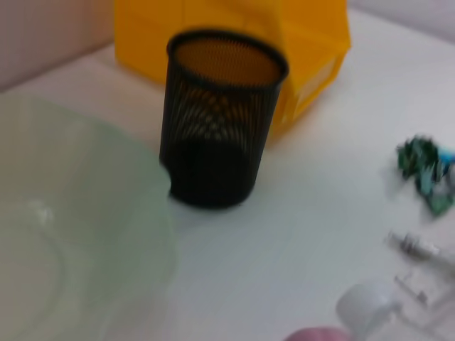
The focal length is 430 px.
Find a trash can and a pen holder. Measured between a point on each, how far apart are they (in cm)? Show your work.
Trash can: pixel (213, 163), depth ≈ 30.4 cm
Pen holder: pixel (224, 128), depth ≈ 28.7 cm
Difference in the image plane ≈ 2.4 cm
Depth difference = 30.4 − 28.7 = 1.7 cm
Straight-line distance = √(difference in the image plane² + depth difference²) = √(2.4² + 1.7²) = 2.9 cm
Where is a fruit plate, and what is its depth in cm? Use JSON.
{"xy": [78, 234], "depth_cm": 28.9}
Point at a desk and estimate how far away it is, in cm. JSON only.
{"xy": [298, 234], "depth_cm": 32.4}
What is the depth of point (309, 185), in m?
0.369
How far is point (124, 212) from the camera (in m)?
0.280
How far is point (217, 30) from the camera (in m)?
0.316
